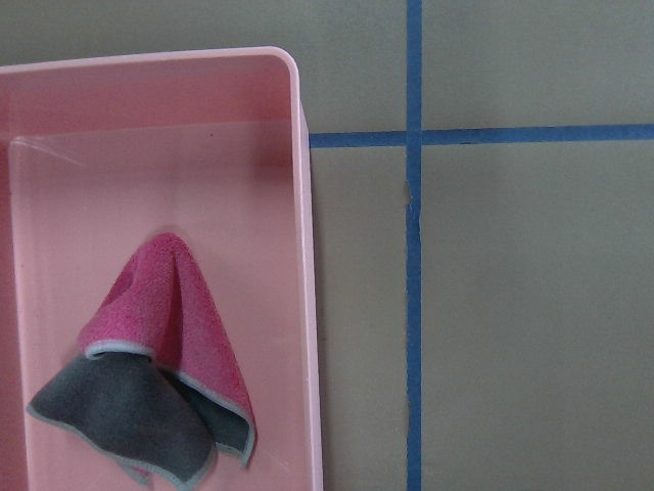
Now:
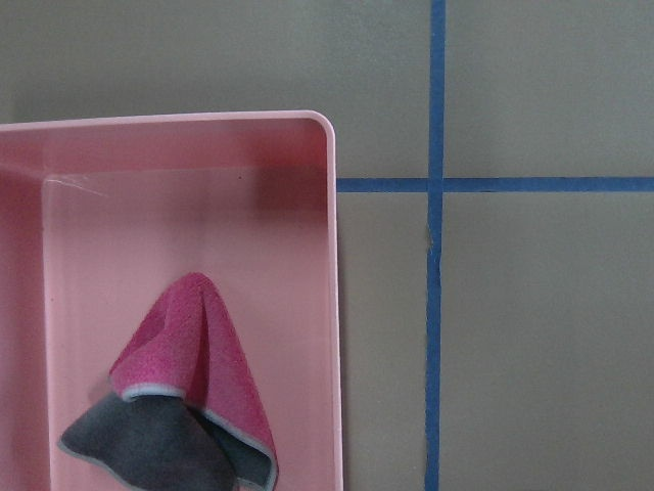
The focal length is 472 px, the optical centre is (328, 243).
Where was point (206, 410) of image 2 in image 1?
[180, 373]
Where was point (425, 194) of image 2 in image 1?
[403, 148]
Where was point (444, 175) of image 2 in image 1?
[422, 127]
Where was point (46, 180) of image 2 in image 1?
[13, 142]
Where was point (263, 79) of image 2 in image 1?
[233, 32]
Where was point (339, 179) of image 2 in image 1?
[314, 134]
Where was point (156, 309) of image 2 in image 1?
[127, 271]
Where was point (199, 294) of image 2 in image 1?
[170, 253]
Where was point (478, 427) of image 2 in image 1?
[461, 387]
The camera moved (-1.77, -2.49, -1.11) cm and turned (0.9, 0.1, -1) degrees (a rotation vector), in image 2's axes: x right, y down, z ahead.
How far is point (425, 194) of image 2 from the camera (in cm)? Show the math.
In image 1: (403, 148)
Lens distortion: small
Corrected for the turn = (403, 148) rotated by (-0.9, -0.1, 1) degrees = (404, 157)
Shift in y = 157 − 194 = -37 px
Pixels from centre = 157 − 243 = -86 px
Depth = (focal length × move down − pixels from centre × move ahead) ÷ shift = (472 × (-2.49) − (-86) × (-1.11)) ÷ (-37) = (-1175.28 − 95.46) ÷ (-37) = -1270.74 ÷ (-37) = 34.3 cm
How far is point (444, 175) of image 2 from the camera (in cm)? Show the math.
In image 1: (422, 127)
Lens distortion: small
Corrected for the turn = (422, 127) rotated by (-0.9, -0.1, 1) degrees = (423, 137)
Shift in y = 137 − 175 = -38 px
Pixels from centre = 137 − 243 = -106 px
Depth = (focal length × move down − pixels from centre × move ahead) ÷ shift = (472 × (-2.49) − (-106) × (-1.11)) ÷ (-38) = (-1175.28 − 117.66) ÷ (-38) = -1292.94 ÷ (-38) = 34.0 cm
